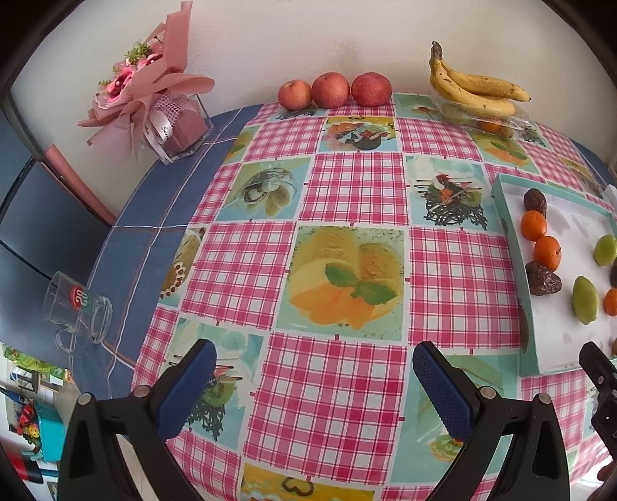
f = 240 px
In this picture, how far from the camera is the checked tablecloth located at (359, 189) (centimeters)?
27.2 centimeters
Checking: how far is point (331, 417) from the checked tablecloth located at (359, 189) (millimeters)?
246 millimeters
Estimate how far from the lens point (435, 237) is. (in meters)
0.222 meters
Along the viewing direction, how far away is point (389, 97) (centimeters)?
34.7 centimeters
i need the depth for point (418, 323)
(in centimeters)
19.0 centimeters
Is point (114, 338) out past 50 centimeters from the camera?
No
